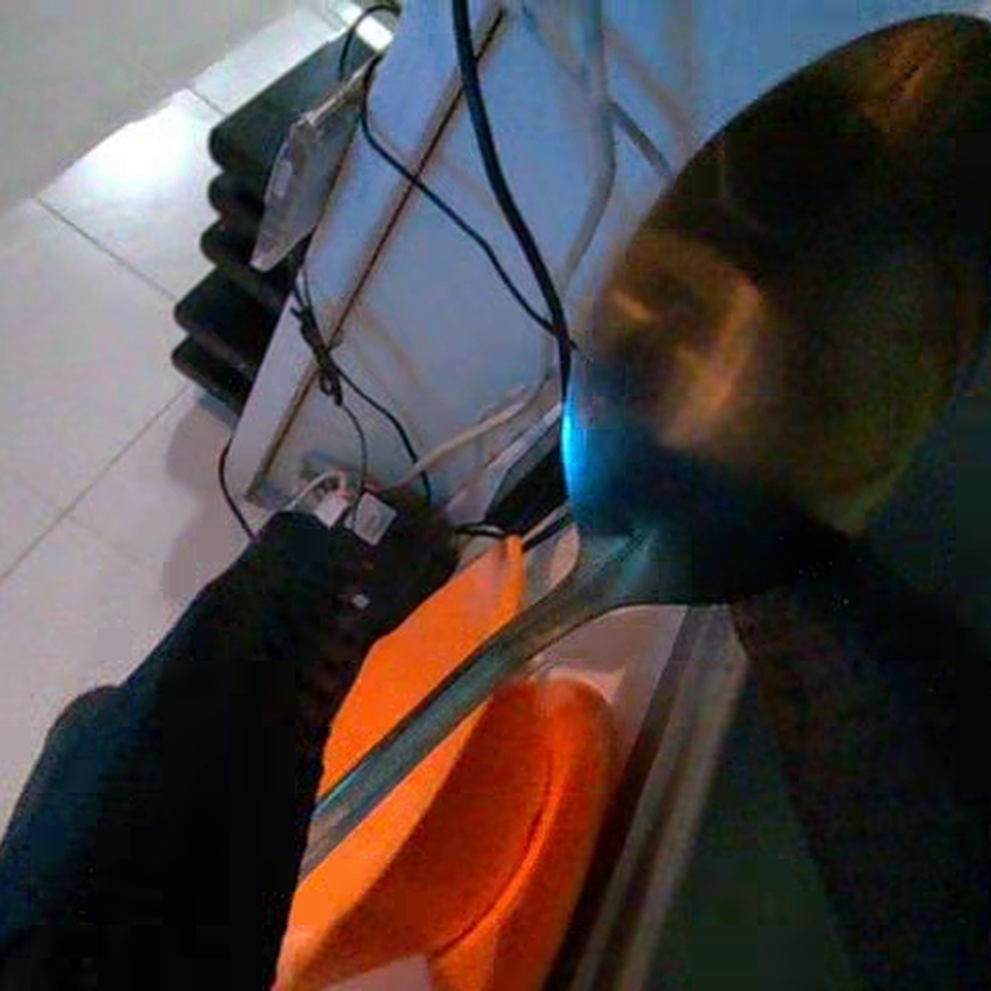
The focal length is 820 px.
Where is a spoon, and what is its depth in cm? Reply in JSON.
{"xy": [826, 215], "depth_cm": 8.4}
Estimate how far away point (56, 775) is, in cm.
6.2
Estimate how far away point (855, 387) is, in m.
0.08
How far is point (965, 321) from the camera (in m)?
0.09
